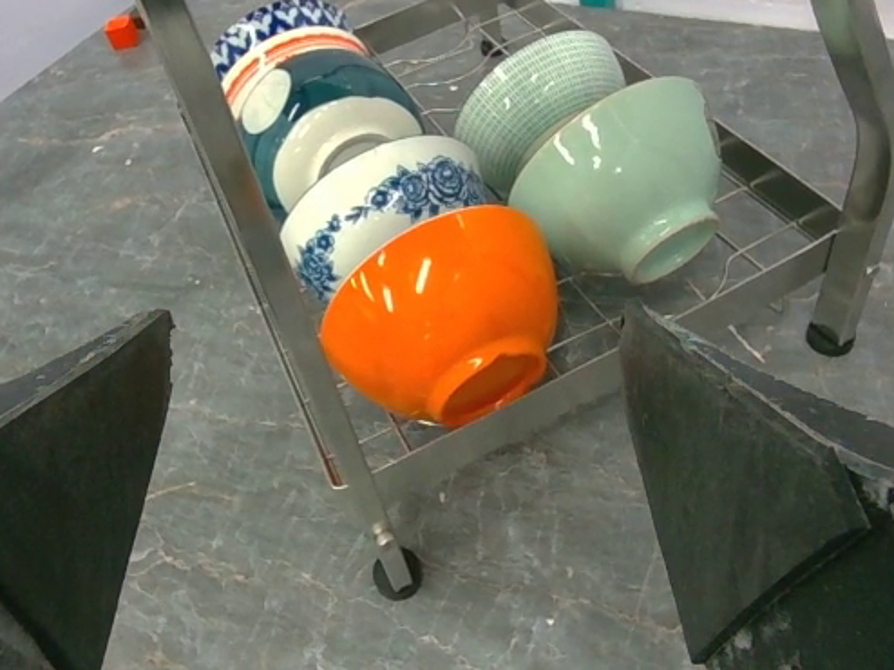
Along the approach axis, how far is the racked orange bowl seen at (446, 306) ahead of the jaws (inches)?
about 3.9 in
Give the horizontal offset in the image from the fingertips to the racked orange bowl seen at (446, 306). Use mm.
20 mm right
